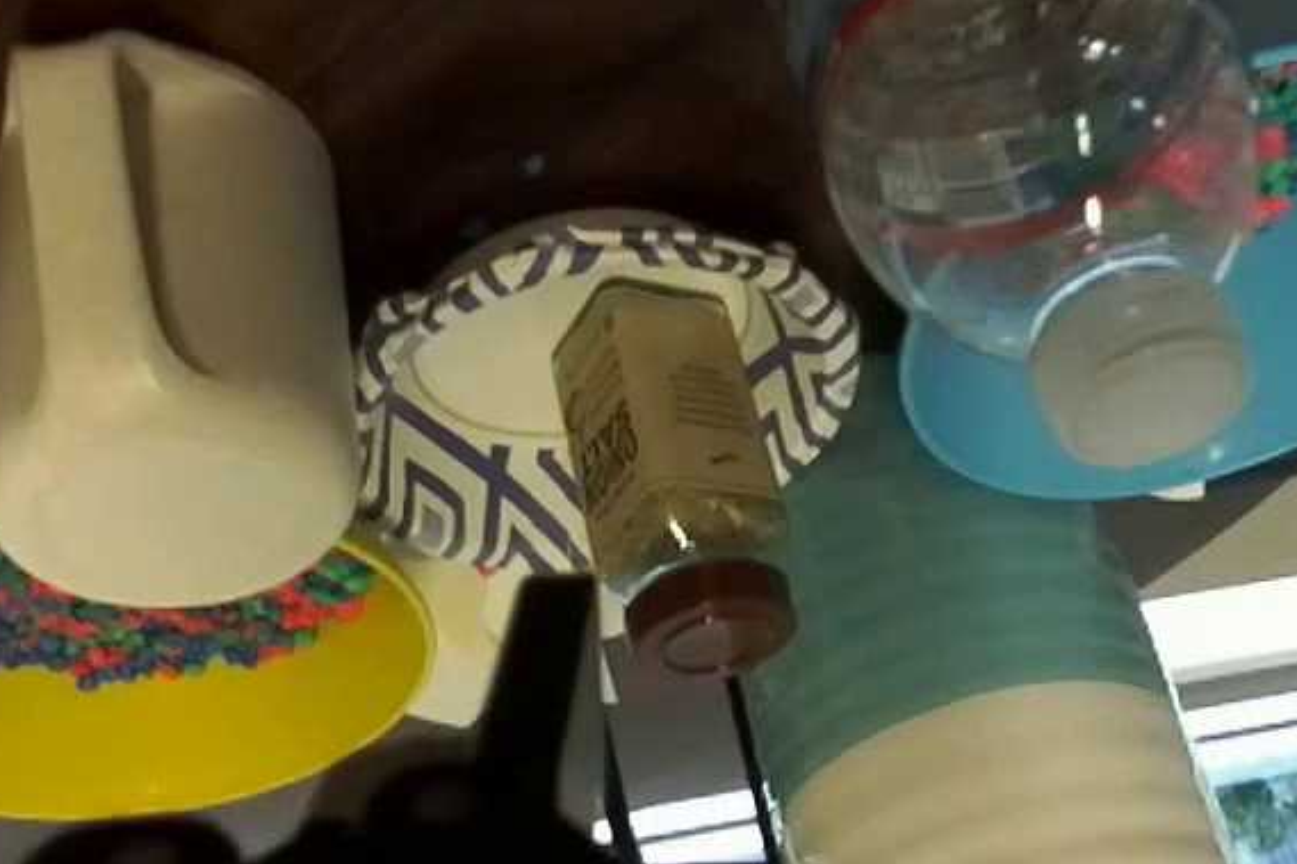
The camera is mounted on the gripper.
The spice jar at (678, 466) — how wide is it in reality in centimetres?
5.2 cm
What's the camera depth reading for the cream mug at (160, 320) in centimetres?
34.5 cm
So which is further, the yellow bowl at (92, 705) or the spice jar at (678, 466)?
The yellow bowl
Please compute the straight-line distance between the cream mug at (160, 320) and the spice jar at (678, 466). Answer in centimetres.
12.9 cm
Where along the depth axis is the bottle at (994, 23), counting from the camera in centimetres?
24.7 cm
